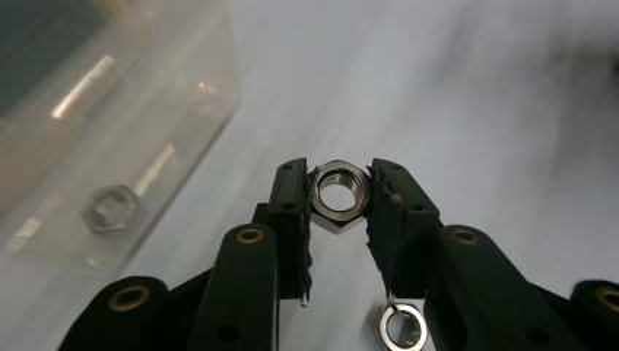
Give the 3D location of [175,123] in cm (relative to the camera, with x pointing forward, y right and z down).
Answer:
(14.0, -5.9, -2.3)

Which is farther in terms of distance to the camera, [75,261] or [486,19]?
[486,19]

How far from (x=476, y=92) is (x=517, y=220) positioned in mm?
85

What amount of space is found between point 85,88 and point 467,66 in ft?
0.766

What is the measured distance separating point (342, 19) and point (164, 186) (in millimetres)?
170

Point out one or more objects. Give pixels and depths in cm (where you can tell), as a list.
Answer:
- white table [473,103]: 20.1 cm
- clear pulled-out drawer [137,125]
- steel hex nut [339,196]: 17.3 cm

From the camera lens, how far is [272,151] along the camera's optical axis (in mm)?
185

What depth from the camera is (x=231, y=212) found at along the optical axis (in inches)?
6.64

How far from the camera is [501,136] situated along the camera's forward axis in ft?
0.627

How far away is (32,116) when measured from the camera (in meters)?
0.148

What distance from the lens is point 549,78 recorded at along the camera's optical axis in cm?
21.0

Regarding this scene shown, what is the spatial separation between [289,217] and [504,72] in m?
0.208

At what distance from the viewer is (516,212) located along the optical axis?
17.1 cm

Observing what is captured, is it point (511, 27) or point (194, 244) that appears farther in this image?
point (511, 27)

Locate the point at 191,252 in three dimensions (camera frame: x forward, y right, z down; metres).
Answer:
(0.160, -0.059, 0.039)

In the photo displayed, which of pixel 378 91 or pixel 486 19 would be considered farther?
pixel 486 19

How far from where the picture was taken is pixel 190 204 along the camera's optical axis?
6.70 inches

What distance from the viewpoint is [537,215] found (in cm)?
17.0
